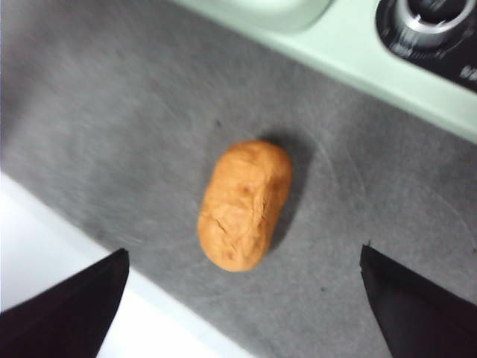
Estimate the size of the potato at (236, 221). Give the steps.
Real span ≈ 8.6 cm
Endpoints: (220, 266), (265, 142)
Span in pixels = sqrt((265 - 220)^2 + (266 - 142)^2) = 132 px
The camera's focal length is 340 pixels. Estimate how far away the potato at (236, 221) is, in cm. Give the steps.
Depth = focal length * real span / span in pixels = 340 * 8.6 / 132 = 22.2 cm
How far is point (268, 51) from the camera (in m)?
0.255
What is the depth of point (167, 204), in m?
0.279
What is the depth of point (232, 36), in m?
0.263
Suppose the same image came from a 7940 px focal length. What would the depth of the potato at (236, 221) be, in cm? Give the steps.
Depth = focal length * real span / span in pixels = 7940 * 8.6 / 132 = 517.3 cm
